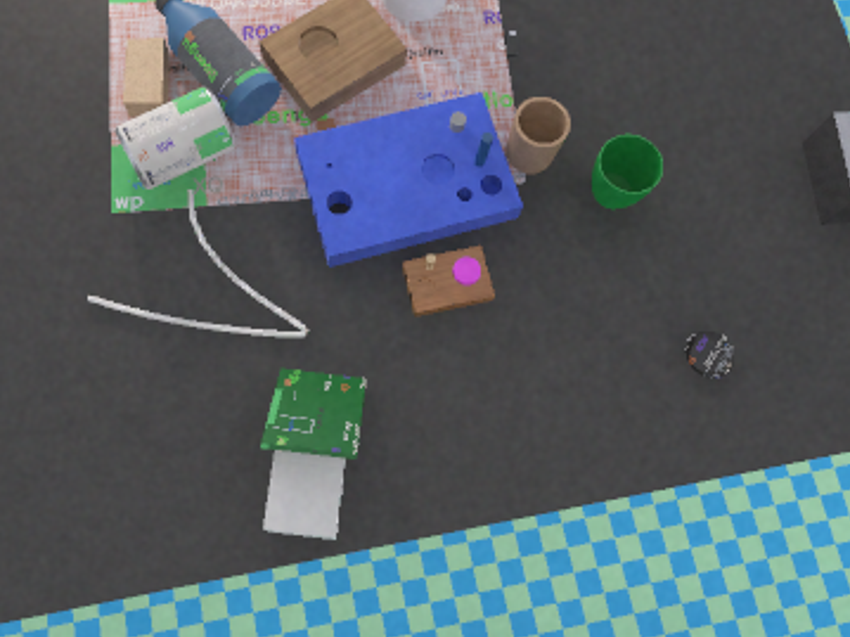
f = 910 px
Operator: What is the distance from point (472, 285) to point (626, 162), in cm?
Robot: Approximately 22 cm.
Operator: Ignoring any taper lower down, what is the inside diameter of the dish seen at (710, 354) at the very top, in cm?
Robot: Approximately 5 cm.
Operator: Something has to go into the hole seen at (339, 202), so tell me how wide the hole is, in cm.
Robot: Approximately 3 cm.
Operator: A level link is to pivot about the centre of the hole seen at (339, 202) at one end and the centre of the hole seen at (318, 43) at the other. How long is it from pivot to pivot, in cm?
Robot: Approximately 19 cm.
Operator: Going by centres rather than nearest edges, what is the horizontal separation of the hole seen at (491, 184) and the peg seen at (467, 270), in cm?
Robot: Approximately 10 cm.
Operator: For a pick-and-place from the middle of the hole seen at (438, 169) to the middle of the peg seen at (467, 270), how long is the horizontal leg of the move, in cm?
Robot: Approximately 11 cm.
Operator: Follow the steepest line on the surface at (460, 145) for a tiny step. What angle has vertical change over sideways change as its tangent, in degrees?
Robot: Approximately 1°.
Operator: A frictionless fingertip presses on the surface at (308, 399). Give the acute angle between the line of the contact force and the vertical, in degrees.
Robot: Approximately 42°.
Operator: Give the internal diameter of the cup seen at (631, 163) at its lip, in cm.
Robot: Approximately 6 cm.
